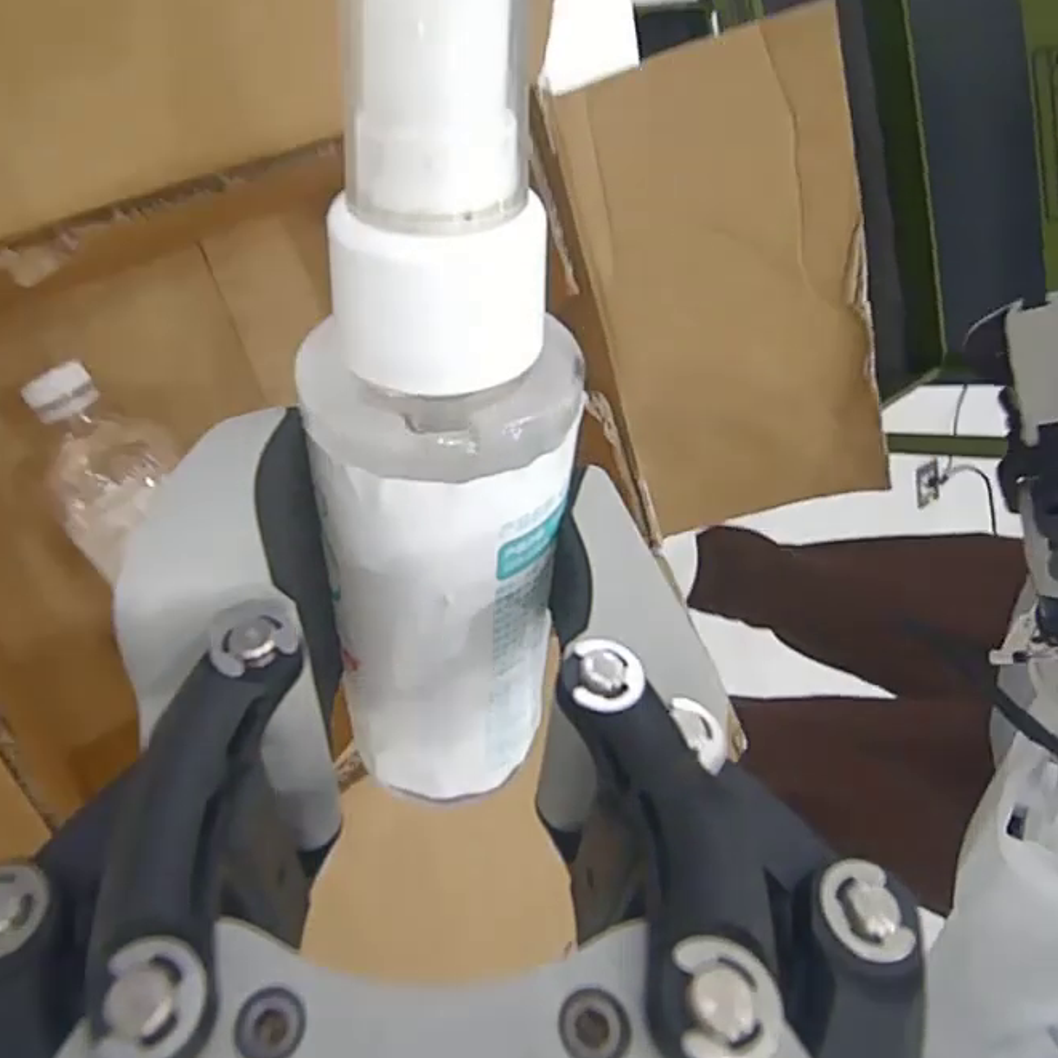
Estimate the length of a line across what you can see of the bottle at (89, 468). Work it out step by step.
Actual span ≈ 5.8 cm
Opposite edges: (55, 497), (144, 422)
Span in pixels = √((144 - 55)² + (497 - 422)²) = 116 px
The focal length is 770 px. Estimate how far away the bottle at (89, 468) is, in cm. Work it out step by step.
Depth = focal length × actual span / span in pixels = 770 × 5.8 / 116 = 38.5 cm
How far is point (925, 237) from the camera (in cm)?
111.7
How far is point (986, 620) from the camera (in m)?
0.693
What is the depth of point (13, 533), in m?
0.378
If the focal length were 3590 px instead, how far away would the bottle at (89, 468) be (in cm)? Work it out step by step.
Depth = focal length × actual span / span in pixels = 3590 × 5.8 / 116 = 179.5 cm
